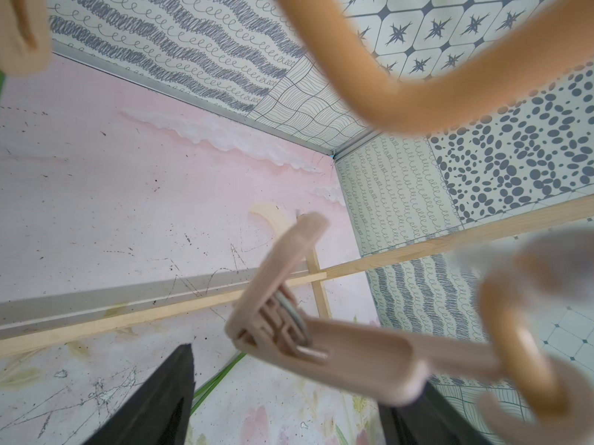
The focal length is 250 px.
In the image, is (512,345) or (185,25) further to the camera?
(185,25)

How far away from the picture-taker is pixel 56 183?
0.933ft

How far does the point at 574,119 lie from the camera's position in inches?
21.08

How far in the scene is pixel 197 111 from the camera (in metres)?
0.477

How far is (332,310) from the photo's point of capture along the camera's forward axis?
587 millimetres

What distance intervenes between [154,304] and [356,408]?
0.468 meters

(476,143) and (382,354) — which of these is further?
(476,143)

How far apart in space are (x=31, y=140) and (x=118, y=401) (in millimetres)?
302

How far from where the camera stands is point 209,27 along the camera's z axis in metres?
0.385

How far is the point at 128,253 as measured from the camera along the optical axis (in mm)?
319

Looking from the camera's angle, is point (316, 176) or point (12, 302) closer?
point (12, 302)

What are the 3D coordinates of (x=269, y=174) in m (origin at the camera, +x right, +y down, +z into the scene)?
(-0.065, -0.104, 0.576)

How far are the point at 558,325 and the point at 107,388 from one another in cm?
79.4

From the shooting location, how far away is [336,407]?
1.652 feet

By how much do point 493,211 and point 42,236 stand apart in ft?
2.723

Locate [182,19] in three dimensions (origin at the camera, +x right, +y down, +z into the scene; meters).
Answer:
(-0.175, -0.289, 0.363)

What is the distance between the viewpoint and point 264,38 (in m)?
0.428
